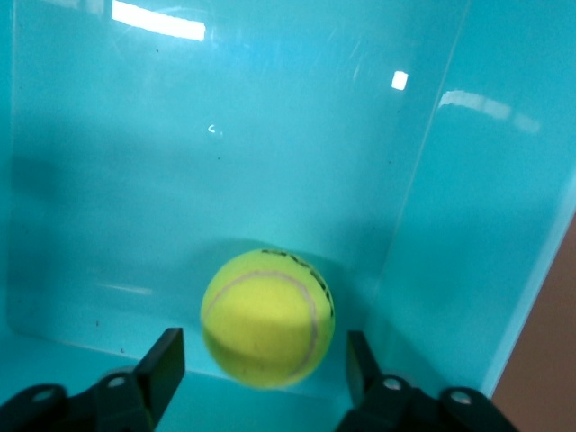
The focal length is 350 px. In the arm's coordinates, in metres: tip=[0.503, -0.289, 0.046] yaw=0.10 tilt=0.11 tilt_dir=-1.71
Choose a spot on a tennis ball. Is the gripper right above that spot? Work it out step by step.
Tennis ball: pixel (267, 317)
Where the gripper would land: (267, 344)
Offset right in the image ≈ 0.002 m
Offset up in the image ≈ 0.021 m
Image right, in the arm's axes = (cos(yaw), sin(yaw)) = (cos(0.10), sin(0.10)) = (0.995, 0.100)
Image up, in the arm's axes = (-sin(yaw), cos(yaw)) = (-0.100, 0.995)
Move = offset right × image right + offset up × image up = 0.002 × (0.995, 0.100) + 0.021 × (-0.100, 0.995) = (0.000, 0.021) m
Target = tip + move = (0.503, -0.289) + (0.000, 0.021) = (0.503, -0.268) m
Length of the move = √(0.000² + 0.021²) = 0.021 m
Lined up (within 0.02 m)? 0.021 ≥ 0.02, so no
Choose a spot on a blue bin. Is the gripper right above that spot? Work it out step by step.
Blue bin: pixel (181, 135)
Where the gripper would land: (267, 344)
Offset right in the image ≈ -0.047 m
Offset up in the image ≈ 0.097 m
Image right, in the arm's axes = (cos(yaw), sin(yaw)) = (cos(0.10), sin(0.10)) = (0.995, 0.100)
Image up, in the arm's axes = (-sin(yaw), cos(yaw)) = (-0.100, 0.995)
Move = offset right × image right + offset up × image up = -0.047 × (0.995, 0.100) + 0.097 × (-0.100, 0.995) = (-0.056, 0.092) m
Target = tip + move = (0.503, -0.289) + (-0.056, 0.092) = (0.447, -0.197) m
Length of the move = √((-0.056)² + 0.092²) = 0.108 m
Lined up (within 0.02 m)? 0.108 ≥ 0.02, so no
